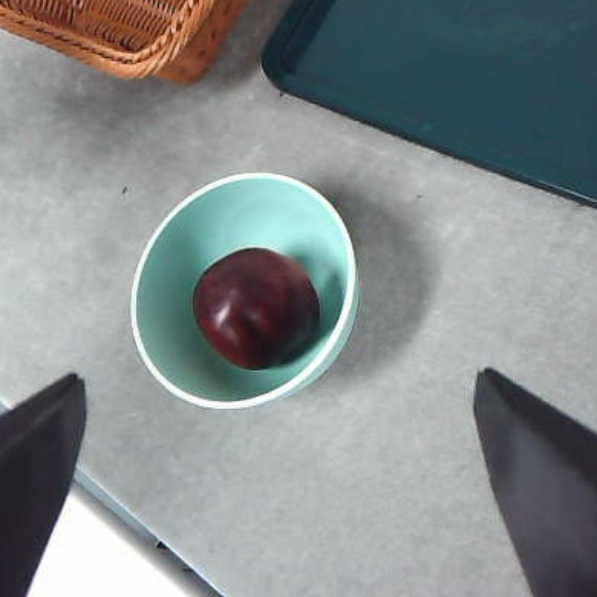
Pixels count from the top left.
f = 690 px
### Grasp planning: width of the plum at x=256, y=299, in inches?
Close to 2.3 inches.

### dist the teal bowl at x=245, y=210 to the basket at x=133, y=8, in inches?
My estimate is 8.5 inches.

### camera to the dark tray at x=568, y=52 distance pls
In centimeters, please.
Somewhere near 37.1 centimeters.

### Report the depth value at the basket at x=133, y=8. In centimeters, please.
Roughly 50.6 centimeters.

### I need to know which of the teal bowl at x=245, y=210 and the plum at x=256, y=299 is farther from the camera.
the teal bowl

